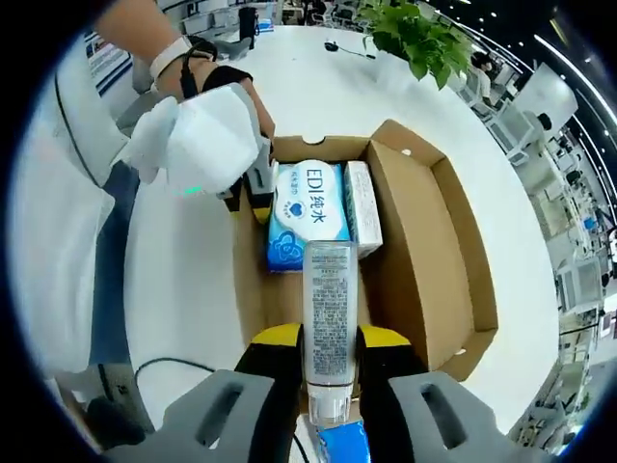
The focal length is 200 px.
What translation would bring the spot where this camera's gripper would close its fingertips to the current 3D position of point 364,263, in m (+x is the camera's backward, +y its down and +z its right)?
(-0.143, -0.015, 0.048)

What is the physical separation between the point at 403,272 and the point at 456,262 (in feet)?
0.373

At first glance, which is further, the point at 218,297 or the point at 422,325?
the point at 218,297

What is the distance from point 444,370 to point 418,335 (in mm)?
55

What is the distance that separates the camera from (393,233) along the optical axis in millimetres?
212

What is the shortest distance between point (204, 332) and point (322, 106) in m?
0.485

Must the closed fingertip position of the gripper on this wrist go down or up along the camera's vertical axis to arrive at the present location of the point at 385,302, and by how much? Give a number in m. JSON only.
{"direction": "down", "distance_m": 0.028}

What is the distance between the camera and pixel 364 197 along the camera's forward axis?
23.6 cm

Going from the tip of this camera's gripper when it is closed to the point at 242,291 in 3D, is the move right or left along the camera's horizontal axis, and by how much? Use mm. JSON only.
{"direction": "left", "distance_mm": 75}

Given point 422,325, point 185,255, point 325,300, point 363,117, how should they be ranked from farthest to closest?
point 363,117
point 185,255
point 422,325
point 325,300

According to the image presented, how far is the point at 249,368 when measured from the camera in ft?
0.206

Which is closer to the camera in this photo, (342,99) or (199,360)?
(199,360)

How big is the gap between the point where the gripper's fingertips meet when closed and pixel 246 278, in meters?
0.090

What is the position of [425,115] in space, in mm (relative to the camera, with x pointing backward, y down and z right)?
(-487, -364, 320)

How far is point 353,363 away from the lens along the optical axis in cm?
9.2

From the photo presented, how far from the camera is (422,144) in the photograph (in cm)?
26.1

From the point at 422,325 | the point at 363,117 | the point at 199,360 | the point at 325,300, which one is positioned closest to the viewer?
the point at 325,300

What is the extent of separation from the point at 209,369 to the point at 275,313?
12.2 centimetres

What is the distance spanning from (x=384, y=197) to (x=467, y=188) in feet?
1.065

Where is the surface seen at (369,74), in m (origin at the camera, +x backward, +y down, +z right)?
(-0.546, -0.567, 0.172)

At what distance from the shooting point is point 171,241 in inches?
9.40

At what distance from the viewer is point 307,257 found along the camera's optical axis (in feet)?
0.331

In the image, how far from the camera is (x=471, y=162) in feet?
1.451

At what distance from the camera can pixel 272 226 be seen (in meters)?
0.216

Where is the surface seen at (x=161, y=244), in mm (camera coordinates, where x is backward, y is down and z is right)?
(-234, 16, -238)

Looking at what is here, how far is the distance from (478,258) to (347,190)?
0.725ft

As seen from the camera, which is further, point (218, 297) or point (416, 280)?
point (218, 297)
